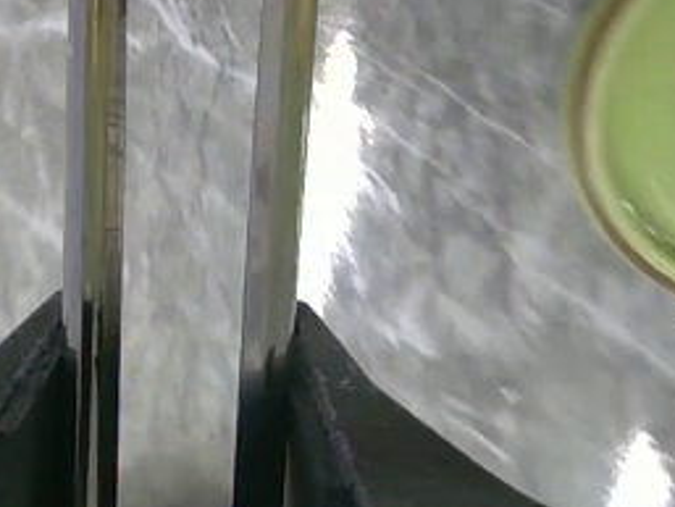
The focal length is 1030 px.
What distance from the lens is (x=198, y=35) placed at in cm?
30.0

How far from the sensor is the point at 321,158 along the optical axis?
307 mm

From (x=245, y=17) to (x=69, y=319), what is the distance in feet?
0.61

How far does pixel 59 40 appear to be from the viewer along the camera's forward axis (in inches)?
12.04

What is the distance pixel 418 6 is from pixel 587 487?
157 mm

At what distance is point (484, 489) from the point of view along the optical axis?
0.279 feet

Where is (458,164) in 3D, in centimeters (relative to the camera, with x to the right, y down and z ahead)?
(3.4, -2.6, 30.3)

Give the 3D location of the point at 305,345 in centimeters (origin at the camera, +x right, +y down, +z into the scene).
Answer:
(-0.4, 1.1, 12.1)

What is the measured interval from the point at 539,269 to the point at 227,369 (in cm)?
10.3

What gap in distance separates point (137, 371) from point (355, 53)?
12.8 centimetres

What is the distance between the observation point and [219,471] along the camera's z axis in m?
0.35

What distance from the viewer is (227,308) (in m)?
0.33

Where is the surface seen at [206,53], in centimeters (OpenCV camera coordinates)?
(-3.9, -5.9, 30.1)

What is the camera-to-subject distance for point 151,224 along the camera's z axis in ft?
1.05

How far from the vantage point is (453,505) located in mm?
79

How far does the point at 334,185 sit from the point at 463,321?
0.06 m

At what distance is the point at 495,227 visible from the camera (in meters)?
0.31

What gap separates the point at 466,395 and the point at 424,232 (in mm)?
54
